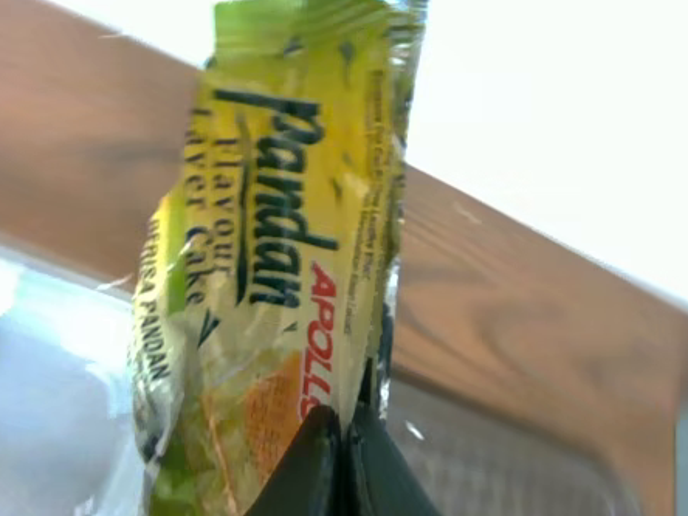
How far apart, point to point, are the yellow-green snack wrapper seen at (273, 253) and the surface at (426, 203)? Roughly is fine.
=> 12 inches
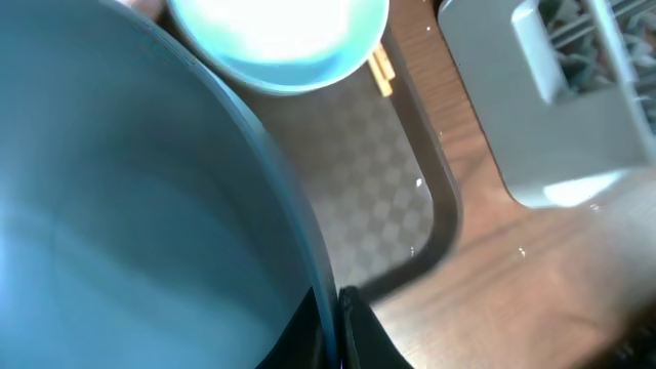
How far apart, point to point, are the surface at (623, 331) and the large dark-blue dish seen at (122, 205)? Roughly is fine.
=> 15 inches
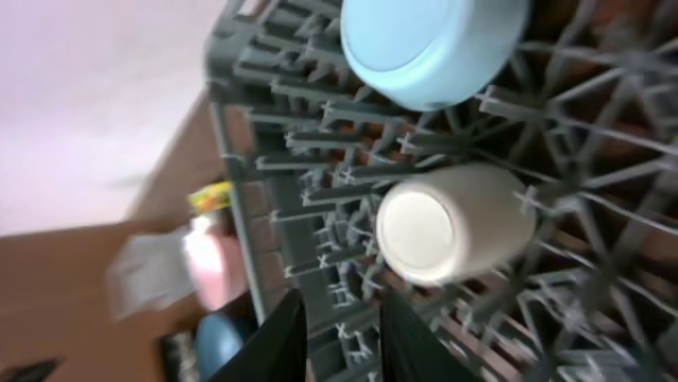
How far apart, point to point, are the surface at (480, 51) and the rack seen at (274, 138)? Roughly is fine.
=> 11 inches
